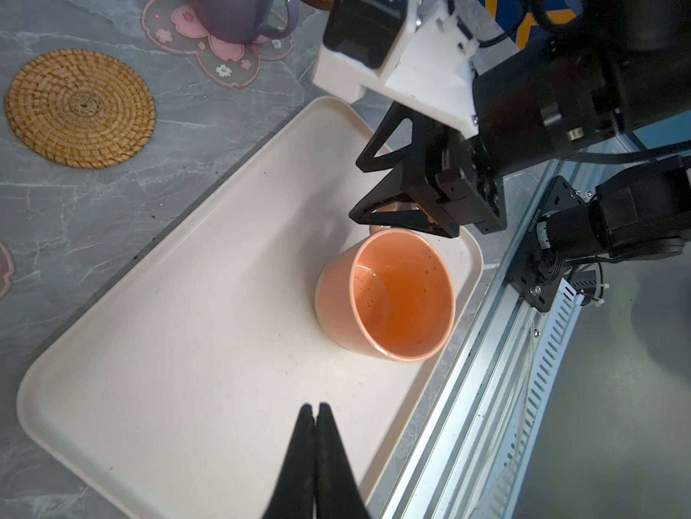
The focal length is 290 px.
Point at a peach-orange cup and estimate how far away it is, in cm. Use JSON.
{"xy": [385, 294], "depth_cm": 28.9}
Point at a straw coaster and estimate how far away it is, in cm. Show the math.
Position in the image: (80, 107)
Edges: (62, 163), (99, 53)
Size in the image = √((99 − 62)² + (163 − 53)²) = 116 px
Physical size ≈ 10.5 cm
Depth = focal length × physical size ÷ size in the image = 290 × 10.5 ÷ 116 = 26.2 cm
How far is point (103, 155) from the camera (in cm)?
24.8
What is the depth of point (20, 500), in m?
0.195
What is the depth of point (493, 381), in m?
0.335
